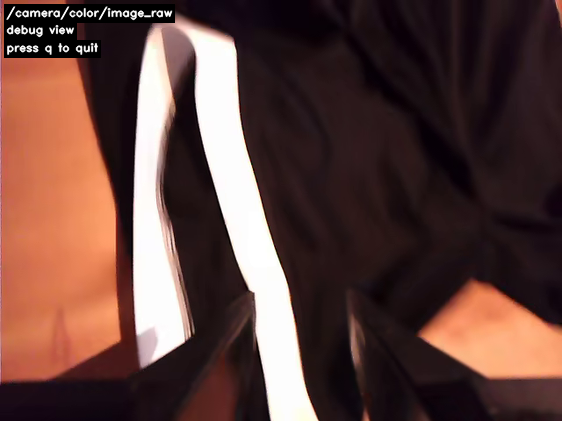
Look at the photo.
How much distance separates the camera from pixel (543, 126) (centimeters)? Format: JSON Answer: {"answer_cm": 34.6}
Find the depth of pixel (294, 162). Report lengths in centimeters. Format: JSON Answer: {"answer_cm": 27.2}
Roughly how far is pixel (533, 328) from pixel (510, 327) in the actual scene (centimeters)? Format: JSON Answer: {"answer_cm": 2.1}
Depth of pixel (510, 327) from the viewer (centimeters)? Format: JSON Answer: {"answer_cm": 29.0}
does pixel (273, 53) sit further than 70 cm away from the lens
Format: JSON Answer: {"answer": false}
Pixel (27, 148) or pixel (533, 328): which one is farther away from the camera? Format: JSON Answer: {"answer": "pixel (533, 328)"}
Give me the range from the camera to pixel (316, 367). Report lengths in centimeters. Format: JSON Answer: {"answer_cm": 23.4}
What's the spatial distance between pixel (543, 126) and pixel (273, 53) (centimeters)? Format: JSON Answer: {"answer_cm": 24.2}
